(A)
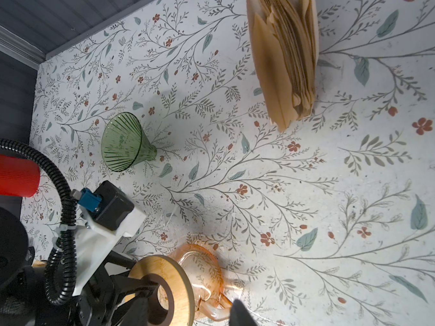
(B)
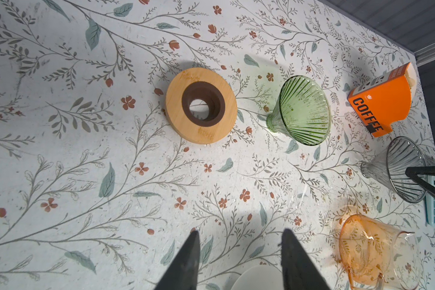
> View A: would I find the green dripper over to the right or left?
left
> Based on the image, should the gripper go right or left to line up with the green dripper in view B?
right
